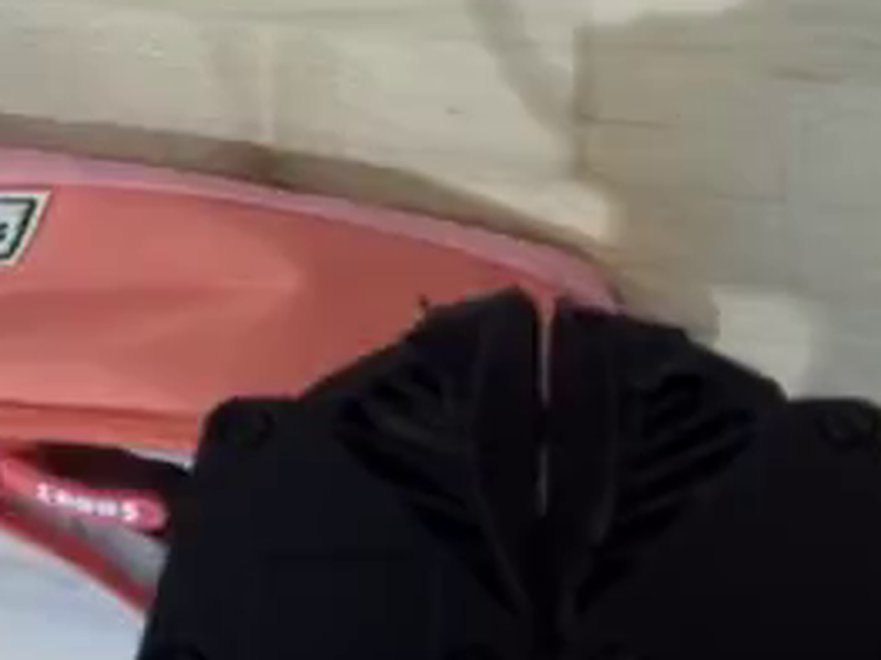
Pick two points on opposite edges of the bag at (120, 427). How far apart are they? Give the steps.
True size ≈ 9.6 cm
Endpoints: (94, 576), (168, 168)
Apparent size = √((168 - 94)² + (576 - 168)²) = 415 px
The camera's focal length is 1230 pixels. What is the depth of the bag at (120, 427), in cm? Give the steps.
Distance from the camera = focal length × true size / apparent size = 1230 × 9.6 / 415 = 28.5 cm
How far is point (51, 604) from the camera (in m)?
0.40
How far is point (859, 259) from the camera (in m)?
0.30
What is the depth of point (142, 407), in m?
0.24
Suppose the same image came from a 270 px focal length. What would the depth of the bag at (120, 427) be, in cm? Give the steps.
Distance from the camera = focal length × true size / apparent size = 270 × 9.6 / 415 = 6.2 cm
